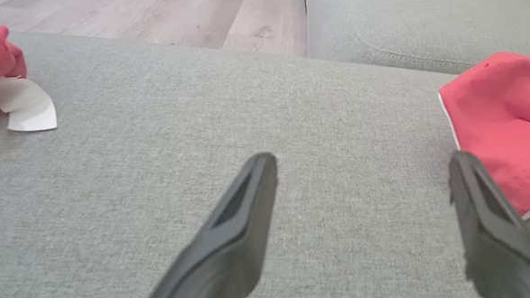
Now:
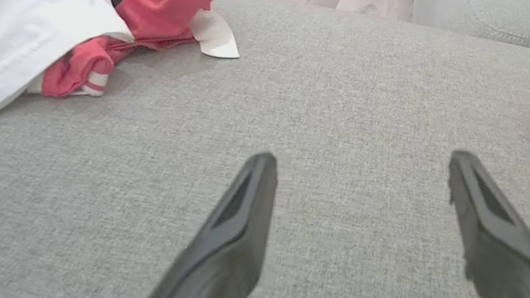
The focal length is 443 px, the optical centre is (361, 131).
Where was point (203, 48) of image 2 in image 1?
[11, 121]
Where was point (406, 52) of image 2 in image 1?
[265, 95]
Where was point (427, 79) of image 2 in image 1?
[284, 125]
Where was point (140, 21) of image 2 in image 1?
out of view
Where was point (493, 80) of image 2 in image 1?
[357, 116]
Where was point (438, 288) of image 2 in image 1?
out of view
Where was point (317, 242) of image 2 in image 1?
out of view
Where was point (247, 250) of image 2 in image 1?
on the gripper
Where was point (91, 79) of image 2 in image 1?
out of view
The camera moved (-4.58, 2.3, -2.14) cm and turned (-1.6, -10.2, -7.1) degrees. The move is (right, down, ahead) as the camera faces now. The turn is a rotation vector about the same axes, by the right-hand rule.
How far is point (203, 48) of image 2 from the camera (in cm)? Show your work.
Match in image 1: (11, 121)
Lens distortion: too large to triangulate
Depth ≈ 31.4 cm
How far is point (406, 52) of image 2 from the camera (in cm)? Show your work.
Match in image 1: (265, 95)
Lens distortion: small
Without the rotation = (265, 95) rotated by (1.6, 10.2, 7.1) degrees = (351, 77)
Disparity in x = 351 - 406 = -55 px
Pixels from centre = 351 - 361 = -10 px
Depth = (focal length * move right - pixels from centre * move ahead) / disparity = (443 * (-4.58) - (-10) * (-2.14)) / (-55) = (-2028.94 - 21.4) / (-55) = -2050.34 / (-55) = 37.3 cm
